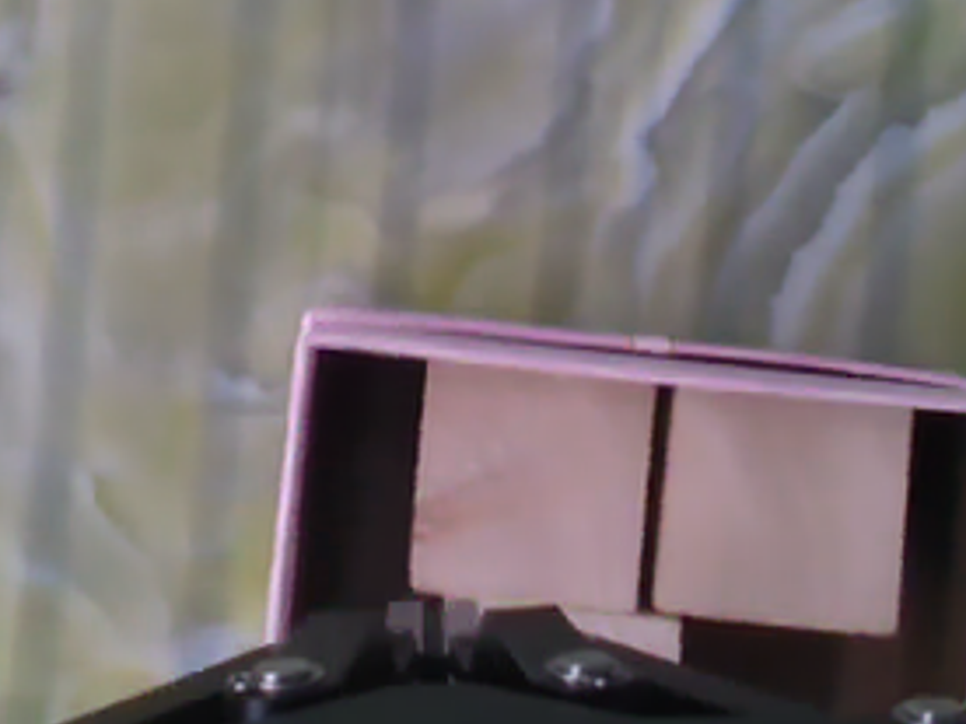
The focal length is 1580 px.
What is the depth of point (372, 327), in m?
0.35
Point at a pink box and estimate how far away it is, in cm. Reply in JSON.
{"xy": [372, 351], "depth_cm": 31.5}
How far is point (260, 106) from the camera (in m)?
0.39
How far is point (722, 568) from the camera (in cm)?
32.6
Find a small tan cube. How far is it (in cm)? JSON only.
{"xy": [785, 466], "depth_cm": 32.6}
